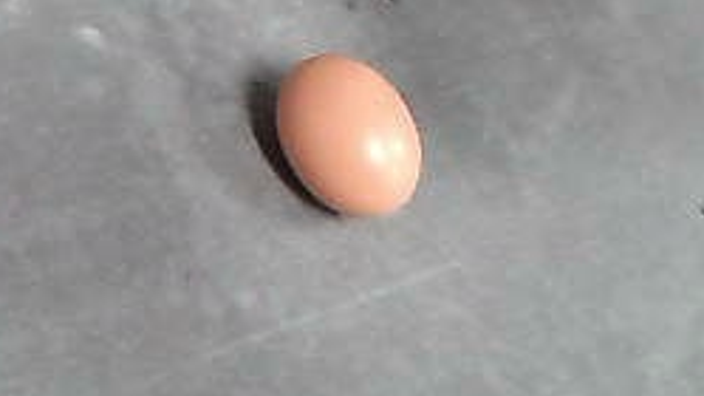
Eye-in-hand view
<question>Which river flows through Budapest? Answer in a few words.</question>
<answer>The Danube</answer>
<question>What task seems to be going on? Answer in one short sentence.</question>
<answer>The gripper may be about to pick up the egg from the grey surface, though no action is visible yet.</answer>
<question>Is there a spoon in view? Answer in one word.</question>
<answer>No</answer>
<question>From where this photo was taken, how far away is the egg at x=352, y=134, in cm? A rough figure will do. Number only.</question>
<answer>43</answer>
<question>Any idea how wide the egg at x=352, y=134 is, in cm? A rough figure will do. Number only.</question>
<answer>5</answer>
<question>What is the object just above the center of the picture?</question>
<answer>It is a brown egg.</answer>
